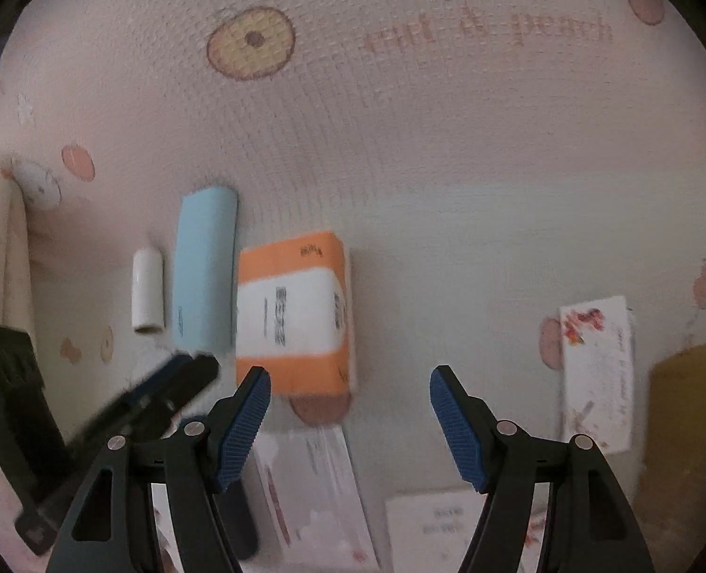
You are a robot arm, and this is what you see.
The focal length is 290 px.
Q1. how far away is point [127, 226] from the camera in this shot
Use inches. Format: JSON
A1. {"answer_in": 11.7}

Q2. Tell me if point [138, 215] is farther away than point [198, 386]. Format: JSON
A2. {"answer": true}

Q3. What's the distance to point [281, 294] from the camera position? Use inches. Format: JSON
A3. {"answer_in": 7.3}

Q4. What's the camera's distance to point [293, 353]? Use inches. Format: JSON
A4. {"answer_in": 6.8}

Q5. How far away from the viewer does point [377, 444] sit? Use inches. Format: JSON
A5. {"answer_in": 7.2}

